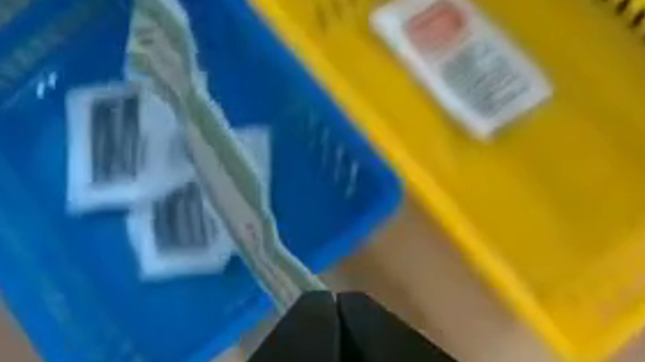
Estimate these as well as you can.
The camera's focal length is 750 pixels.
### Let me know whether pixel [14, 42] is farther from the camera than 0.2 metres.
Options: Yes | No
Yes

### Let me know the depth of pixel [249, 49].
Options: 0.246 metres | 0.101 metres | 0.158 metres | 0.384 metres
0.246 metres

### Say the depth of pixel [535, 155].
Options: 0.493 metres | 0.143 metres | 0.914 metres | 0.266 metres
0.266 metres

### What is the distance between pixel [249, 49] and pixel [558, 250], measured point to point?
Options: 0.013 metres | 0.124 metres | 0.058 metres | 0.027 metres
0.124 metres

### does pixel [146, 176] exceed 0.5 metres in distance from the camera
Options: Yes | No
No

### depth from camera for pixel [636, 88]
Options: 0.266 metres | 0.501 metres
0.266 metres

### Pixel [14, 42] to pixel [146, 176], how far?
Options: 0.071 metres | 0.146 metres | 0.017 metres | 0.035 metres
0.071 metres

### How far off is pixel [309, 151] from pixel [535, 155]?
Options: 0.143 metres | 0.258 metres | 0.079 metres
0.079 metres

